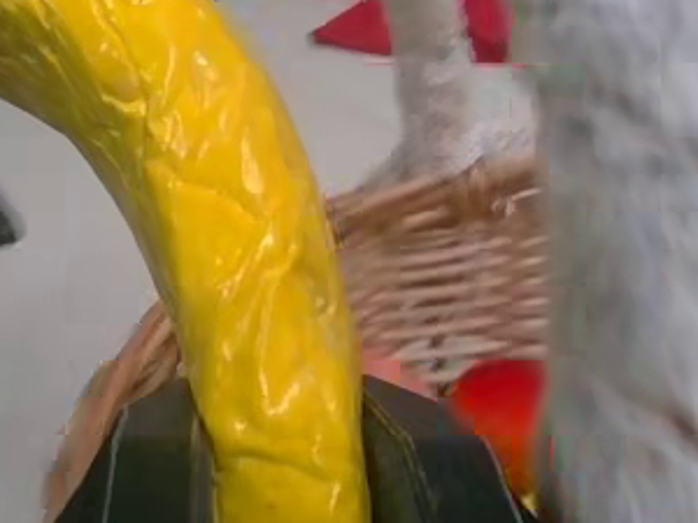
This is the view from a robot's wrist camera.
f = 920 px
Q1. How far is the point at column 266, row 201 from where the picture was taken?
A1. 3.2 in

Q2. Is the point at column 347, row 349 nearer than 2 in to the camera or not? (yes/no)
A2. no

Q3. Work out how far the point at column 203, row 231 is from the camera's viewpoint.
A3. 3.1 in

